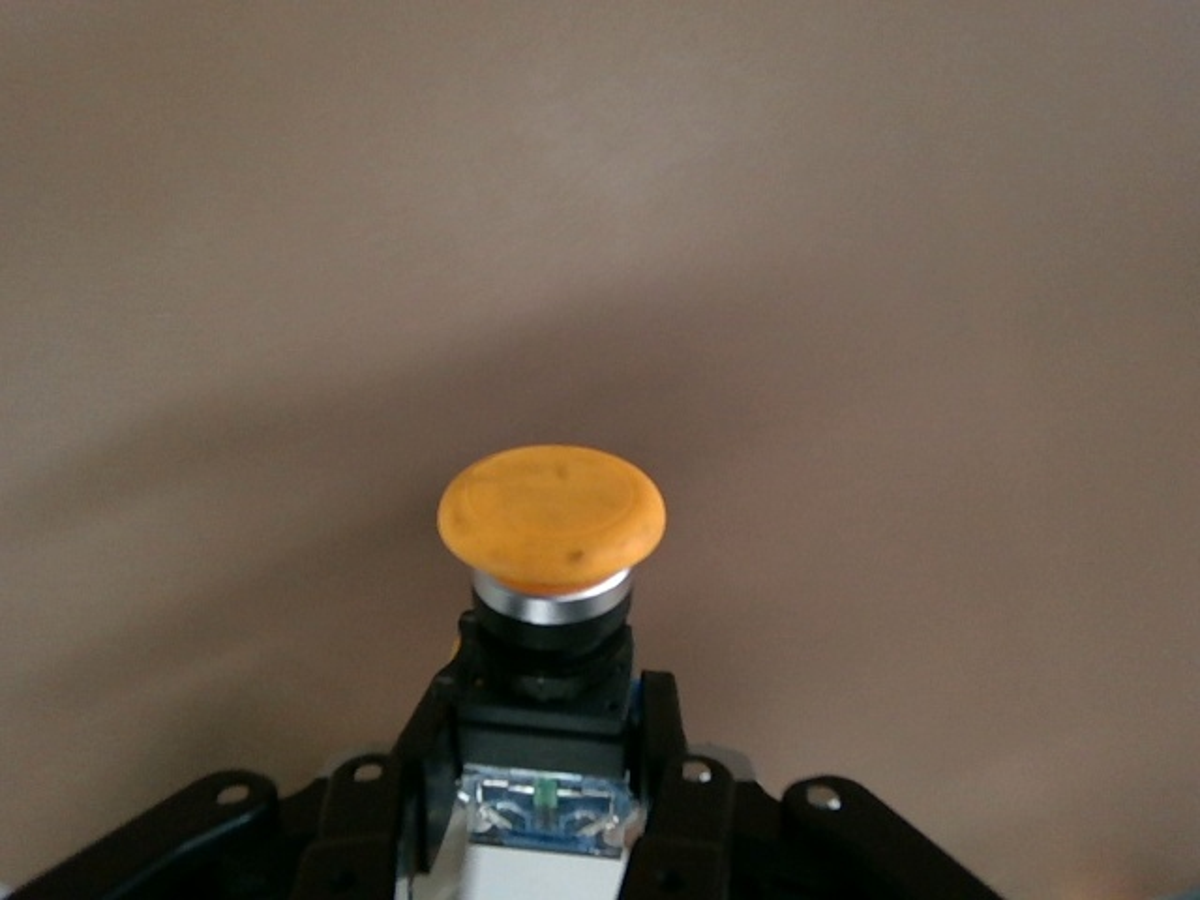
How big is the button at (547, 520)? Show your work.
Actual span ≈ 4.0 cm
Edges: (437, 520), (664, 520)
Span in pixels = 664 - 437 = 227 px
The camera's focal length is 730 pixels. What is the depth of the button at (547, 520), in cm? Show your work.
Distance from the camera = focal length * actual span / span in pixels = 730 * 4.0 / 227 = 12.9 cm
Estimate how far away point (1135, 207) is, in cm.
41.4
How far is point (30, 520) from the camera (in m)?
0.429
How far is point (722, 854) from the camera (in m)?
0.095
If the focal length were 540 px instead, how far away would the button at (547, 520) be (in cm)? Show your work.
Distance from the camera = focal length * actual span / span in pixels = 540 * 4.0 / 227 = 9.5 cm
